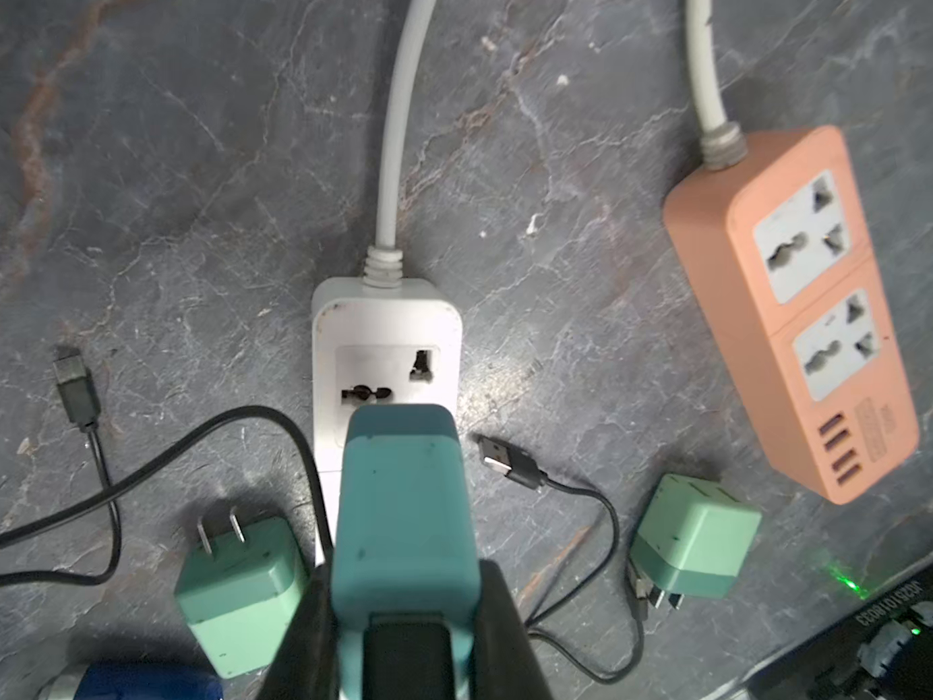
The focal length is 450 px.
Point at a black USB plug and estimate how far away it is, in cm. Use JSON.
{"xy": [406, 674], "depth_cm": 6.7}
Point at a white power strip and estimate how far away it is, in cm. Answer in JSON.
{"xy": [384, 330], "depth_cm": 14.3}
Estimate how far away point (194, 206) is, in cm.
14.9
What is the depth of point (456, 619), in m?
0.075
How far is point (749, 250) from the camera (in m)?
0.158
